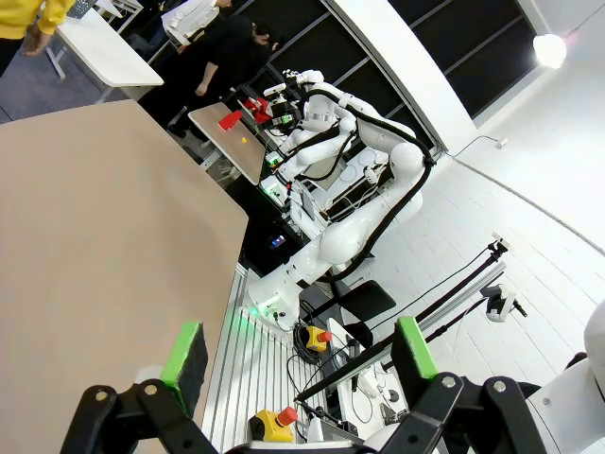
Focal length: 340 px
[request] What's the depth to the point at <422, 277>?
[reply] 3.1 metres.
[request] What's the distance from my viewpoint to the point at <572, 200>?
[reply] 2.2 metres.
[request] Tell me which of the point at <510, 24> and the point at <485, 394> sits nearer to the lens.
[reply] The point at <485, 394>.
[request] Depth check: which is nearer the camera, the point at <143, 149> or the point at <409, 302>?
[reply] The point at <143, 149>.
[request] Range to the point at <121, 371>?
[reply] 0.4 metres.
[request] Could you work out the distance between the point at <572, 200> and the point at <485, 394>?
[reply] 3.1 metres.
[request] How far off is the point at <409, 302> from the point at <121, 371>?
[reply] 2.9 metres.
